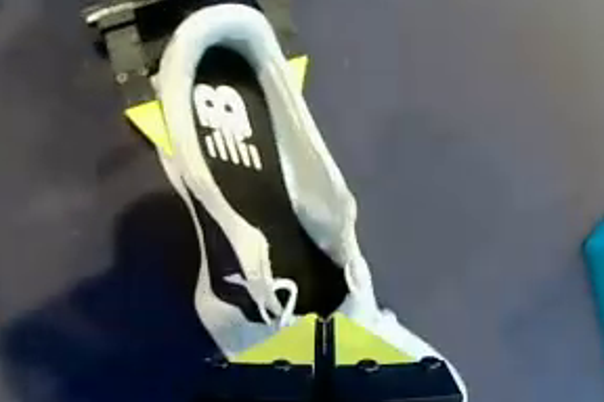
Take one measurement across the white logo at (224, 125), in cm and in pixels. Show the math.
Real span ≈ 5.0 cm
Opposite edges: (214, 86), (235, 163)
Span in the image = √((235 − 214)² + (163 − 86)²) = 80 px
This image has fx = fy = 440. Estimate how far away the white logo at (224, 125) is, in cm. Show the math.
Depth = focal length × real span / span in the image = 440 × 5.0 / 80 = 27.5 cm
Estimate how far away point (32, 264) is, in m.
0.250
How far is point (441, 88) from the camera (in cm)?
37.7
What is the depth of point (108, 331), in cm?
26.5
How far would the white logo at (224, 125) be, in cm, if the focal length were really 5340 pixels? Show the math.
Depth = focal length × real span / span in the image = 5340 × 5.0 / 80 = 333.8 cm
